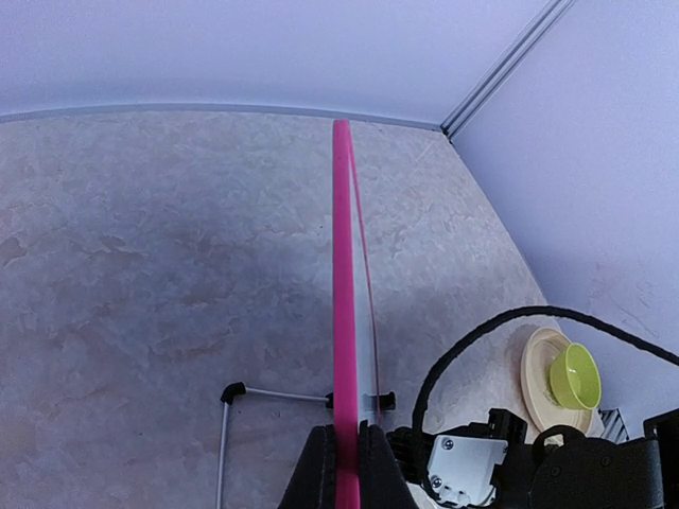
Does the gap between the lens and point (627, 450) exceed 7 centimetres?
Yes
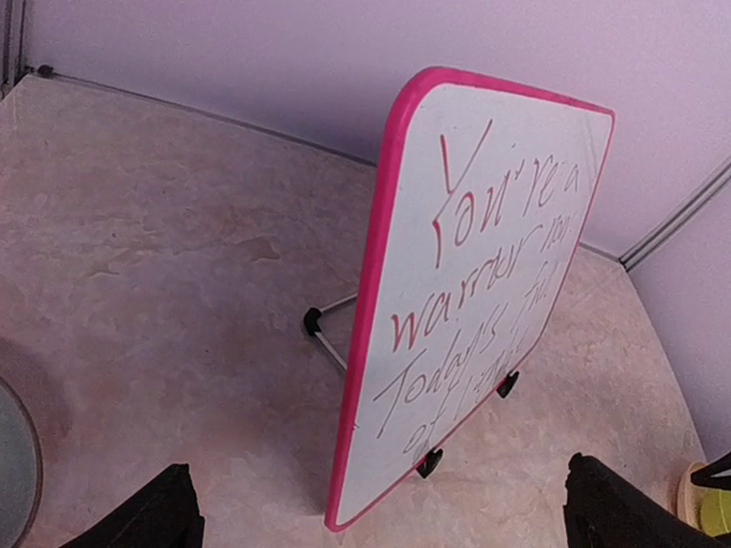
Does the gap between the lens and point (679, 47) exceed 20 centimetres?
Yes
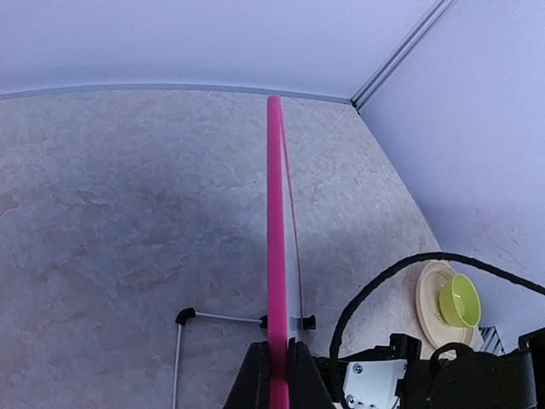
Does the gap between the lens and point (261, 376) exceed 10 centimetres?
No
